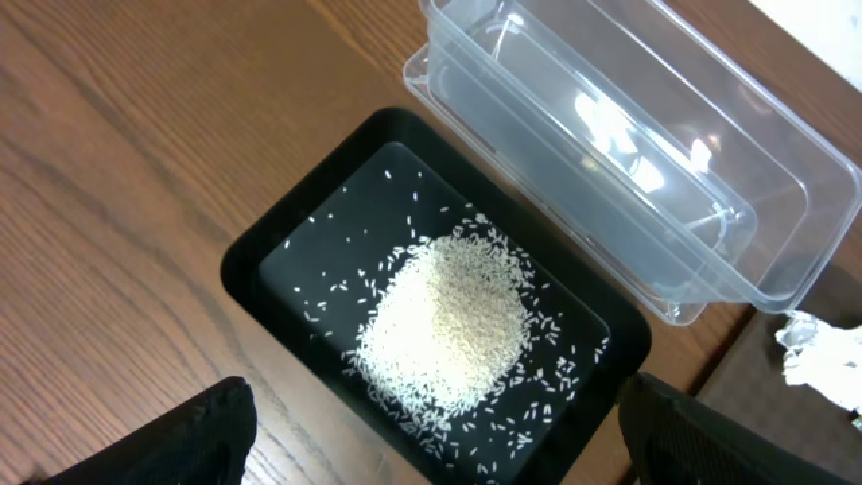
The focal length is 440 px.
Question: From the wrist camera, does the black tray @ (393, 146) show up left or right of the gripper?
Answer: Left.

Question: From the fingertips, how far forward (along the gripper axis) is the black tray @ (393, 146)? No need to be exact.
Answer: 0.30 m.

